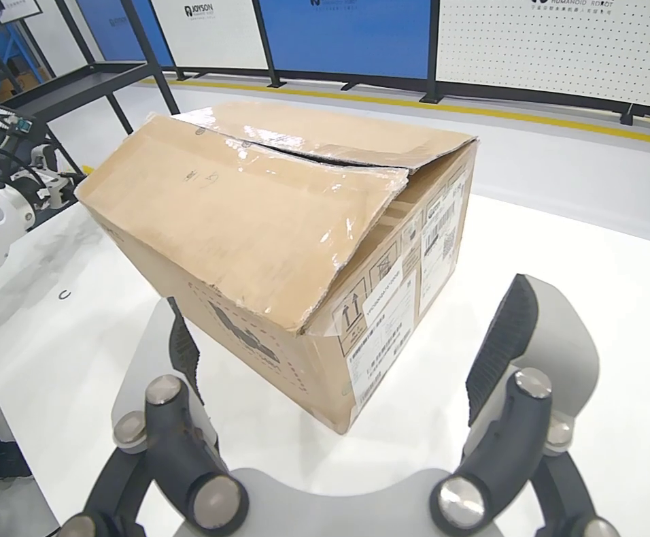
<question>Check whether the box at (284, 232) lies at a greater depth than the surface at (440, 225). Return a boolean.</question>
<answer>false</answer>
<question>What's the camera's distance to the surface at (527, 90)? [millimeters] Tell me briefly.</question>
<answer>The z-distance from the camera to the surface at (527, 90) is 1937 mm.</answer>
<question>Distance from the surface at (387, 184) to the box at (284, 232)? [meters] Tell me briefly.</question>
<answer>Going straight from the box at (284, 232) to the surface at (387, 184) covers 0.070 m.</answer>
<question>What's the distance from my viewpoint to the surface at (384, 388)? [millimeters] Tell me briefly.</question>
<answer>In this image, the depth of the surface at (384, 388) is roughly 310 mm.</answer>
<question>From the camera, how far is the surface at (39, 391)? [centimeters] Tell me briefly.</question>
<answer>The surface at (39, 391) sits 37.7 cm from the camera.</answer>
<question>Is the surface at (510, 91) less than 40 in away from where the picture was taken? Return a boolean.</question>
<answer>false</answer>
